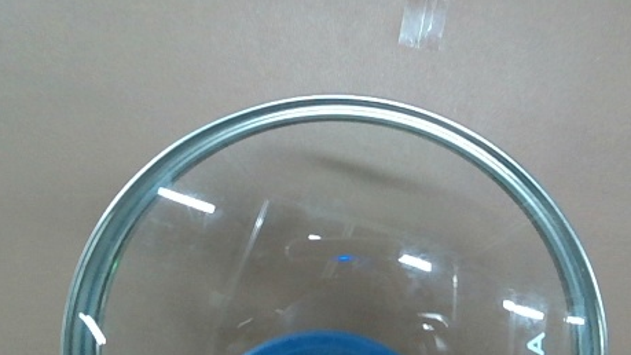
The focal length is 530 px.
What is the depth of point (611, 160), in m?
0.307
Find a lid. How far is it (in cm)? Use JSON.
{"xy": [358, 215], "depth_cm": 29.2}
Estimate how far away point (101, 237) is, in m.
0.166
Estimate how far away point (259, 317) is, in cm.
28.5
